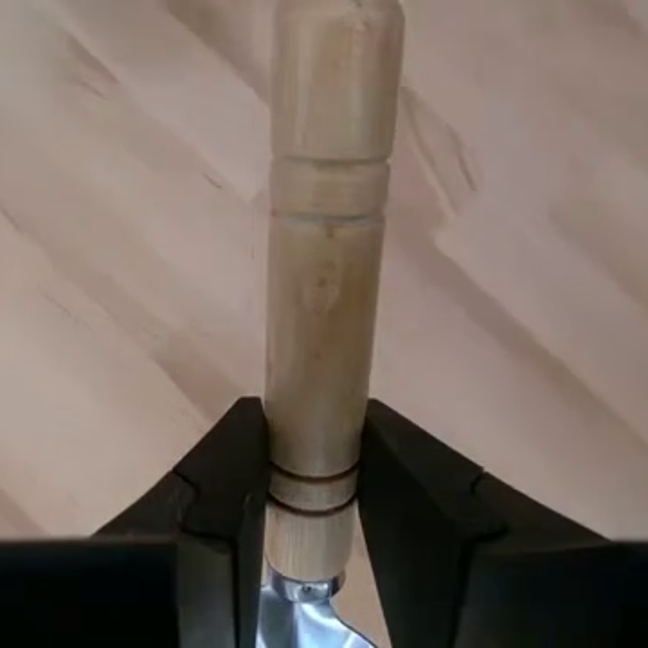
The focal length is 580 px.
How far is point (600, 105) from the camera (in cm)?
27.6
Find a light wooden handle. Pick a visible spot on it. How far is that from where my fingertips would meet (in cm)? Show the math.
Where the fingertips would meet: at (312, 431), depth: about 11.0 cm
Light wooden handle: at (335, 35), depth: about 6.9 cm
Ahead = object depth - fingertip depth = 6.9 - 11.0 = -4.1 cm
Right of the fingertips: about -0.1 cm
Down from the fingertips: about -5.4 cm
Distance = sqrt(ahead^2 + right^2 + down^2) = sqrt((-4.1)^2 + (-0.1)^2 + (-5.4)^2) = 6.8 cm
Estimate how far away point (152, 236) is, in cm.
29.8
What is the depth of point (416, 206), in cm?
28.6
